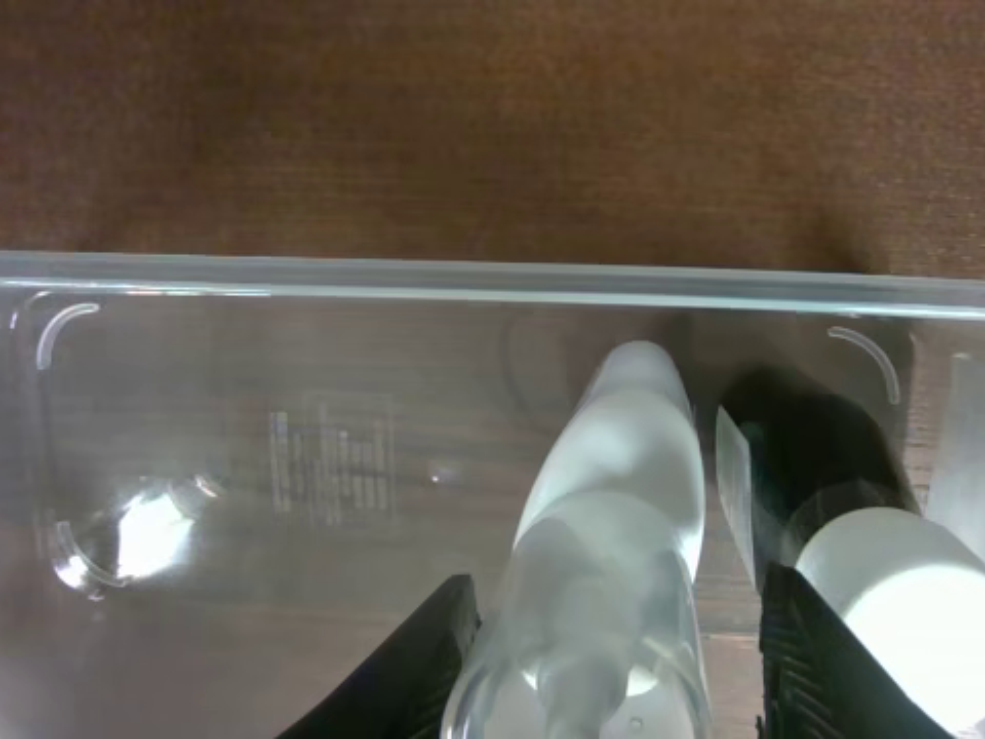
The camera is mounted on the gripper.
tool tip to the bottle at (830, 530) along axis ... 2.1 centimetres
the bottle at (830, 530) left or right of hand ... right
